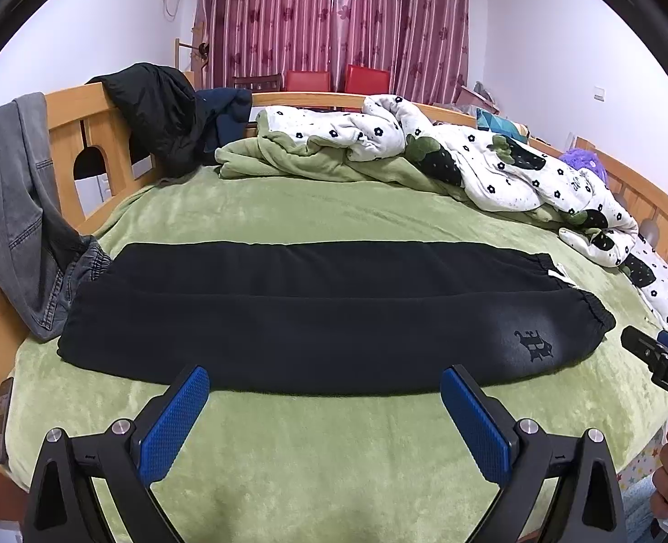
the black jacket at [162, 113] distance from lens	602 mm
3D dist the black jacket at [162, 113] to the flowered quilt at [466, 163]	917 mm
farther object (the flowered quilt at [466, 163] | the spot at pixel [122, 156])	the flowered quilt at [466, 163]
depth of the spot at pixel [207, 338]	300 mm
Euclidean distance the spot at pixel [281, 503] to the spot at pixel [94, 253]	537 mm
nearest to cam (the spot at pixel [270, 272]|the spot at pixel [281, 503])	the spot at pixel [281, 503]
d(the spot at pixel [122, 156], the spot at pixel [270, 272])	620 mm
